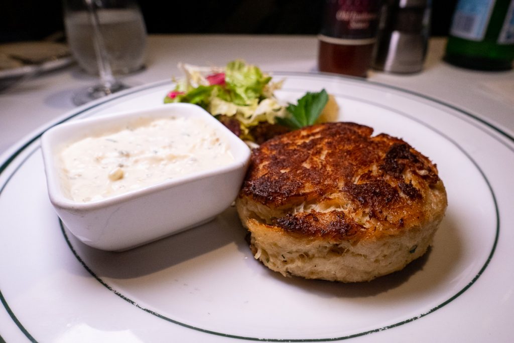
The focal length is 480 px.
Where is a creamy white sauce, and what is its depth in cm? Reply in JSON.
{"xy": [140, 157], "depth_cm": 19.9}
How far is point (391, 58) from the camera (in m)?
0.376
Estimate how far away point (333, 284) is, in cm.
18.2
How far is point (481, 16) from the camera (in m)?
0.352
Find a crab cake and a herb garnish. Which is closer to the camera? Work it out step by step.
Crab cake: pixel (339, 202), depth ≈ 18.0 cm
Herb garnish: pixel (305, 110), depth ≈ 26.7 cm
Depths: 18.0 < 26.7
Closer: crab cake
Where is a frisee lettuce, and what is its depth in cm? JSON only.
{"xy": [244, 97], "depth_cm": 28.2}
